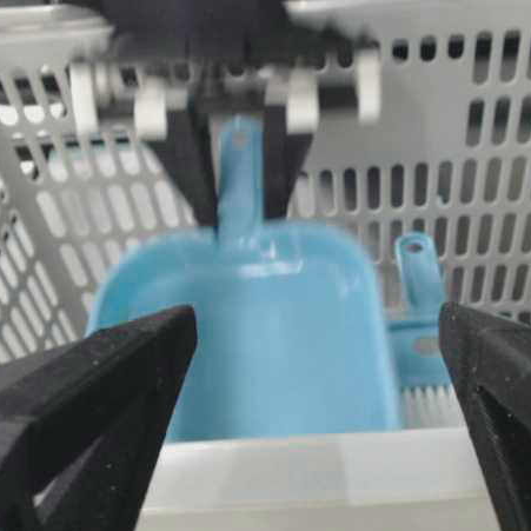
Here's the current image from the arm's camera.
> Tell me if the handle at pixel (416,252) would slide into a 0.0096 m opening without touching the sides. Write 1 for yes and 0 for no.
0
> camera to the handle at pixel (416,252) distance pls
It's roughly 0.443 m from the lens.
